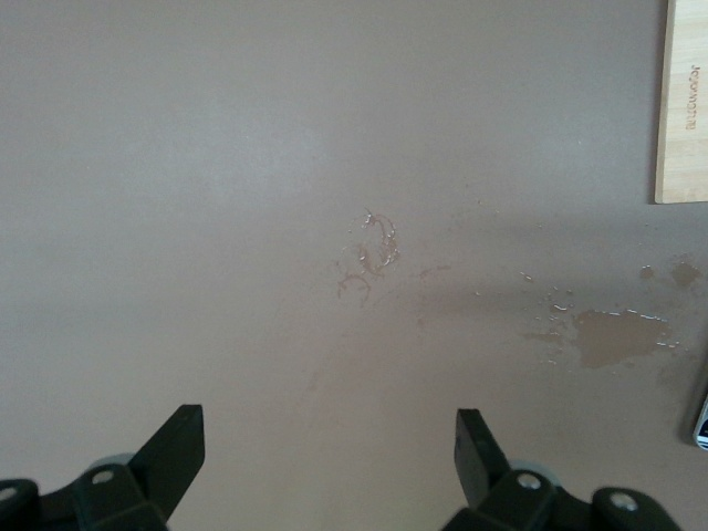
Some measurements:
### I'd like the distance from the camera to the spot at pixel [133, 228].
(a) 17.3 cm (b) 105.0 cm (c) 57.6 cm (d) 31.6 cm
(c)

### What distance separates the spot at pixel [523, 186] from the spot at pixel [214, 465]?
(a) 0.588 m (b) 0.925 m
(a)

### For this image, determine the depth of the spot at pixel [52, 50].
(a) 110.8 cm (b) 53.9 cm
(b)

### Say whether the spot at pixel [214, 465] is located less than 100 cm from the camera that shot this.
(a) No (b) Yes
(b)

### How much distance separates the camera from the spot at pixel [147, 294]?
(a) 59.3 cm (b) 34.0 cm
(a)

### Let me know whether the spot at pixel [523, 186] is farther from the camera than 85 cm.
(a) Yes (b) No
(b)

